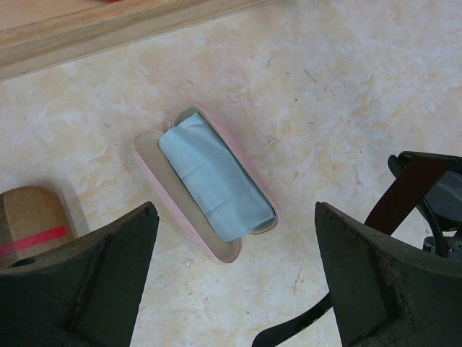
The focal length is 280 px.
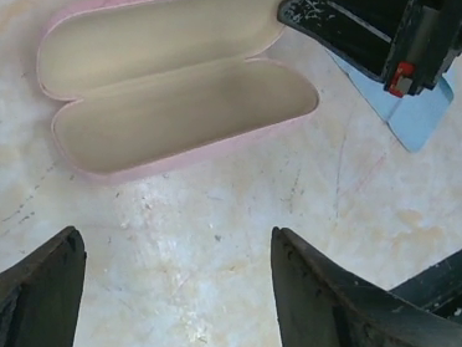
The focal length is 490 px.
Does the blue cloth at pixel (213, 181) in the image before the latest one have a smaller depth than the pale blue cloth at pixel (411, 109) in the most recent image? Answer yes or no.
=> yes
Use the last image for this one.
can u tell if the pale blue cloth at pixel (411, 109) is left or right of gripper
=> right
